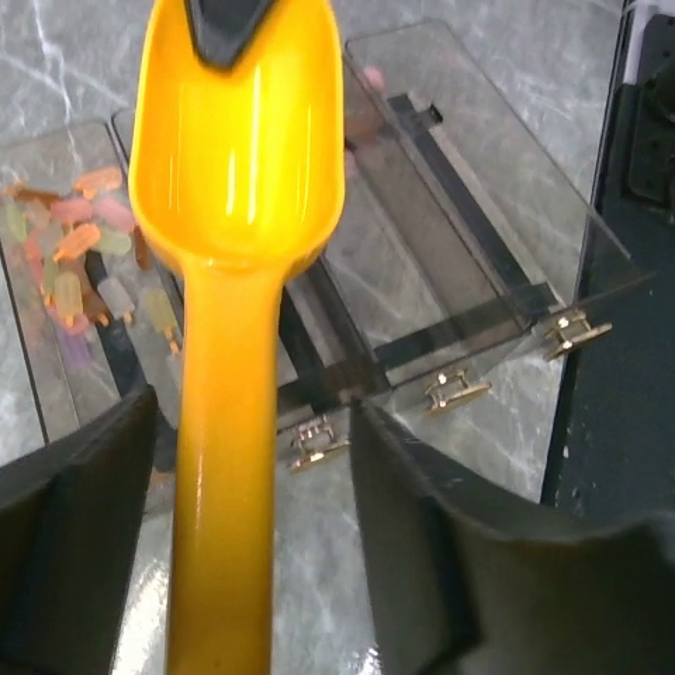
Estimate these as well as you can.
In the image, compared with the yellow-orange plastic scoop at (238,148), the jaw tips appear lower.
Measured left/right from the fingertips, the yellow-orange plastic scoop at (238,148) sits 0.7 centimeters to the left.
